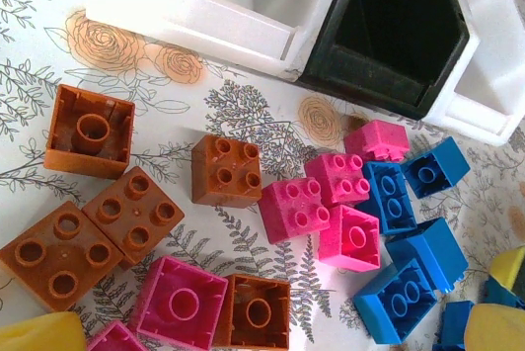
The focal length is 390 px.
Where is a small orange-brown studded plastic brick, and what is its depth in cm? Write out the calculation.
Location: (62, 255)
Edge pixels: (32, 227), (88, 289)
Size in pixels = sqrt((88 - 32)**2 + (289 - 227)**2) = 84 px
Real size ~ 3.1 cm
Depth = focal length * real size / size in pixels = 390 * 3.1 / 84 = 14.4 cm
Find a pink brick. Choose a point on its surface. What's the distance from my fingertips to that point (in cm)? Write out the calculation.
Where the fingertips would meet: at (274, 328), depth ~ 9.4 cm
Pink brick: at (179, 303), depth ~ 16.4 cm
Forward = object depth - fingertip depth = 16.4 - 9.4 = 7.0 cm
Right of the fingertips ~ -3.9 cm
Down from the fingertips ~ 1.5 cm
Total distance = sqrt(forward**2 + right**2 + down**2) = sqrt(7.0**2 + (-3.9)**2 + 1.5**2) = 8.2 cm
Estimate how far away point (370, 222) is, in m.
0.239
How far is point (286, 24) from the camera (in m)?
0.234
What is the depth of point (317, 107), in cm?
27.9
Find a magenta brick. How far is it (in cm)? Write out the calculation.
Location: (293, 211)
Edge pixels: (261, 216), (321, 199)
Size in pixels = sqrt((321 - 261)**2 + (216 - 199)**2) = 62 px
Real size ~ 3.6 cm
Depth = focal length * real size / size in pixels = 390 * 3.6 / 62 = 22.6 cm
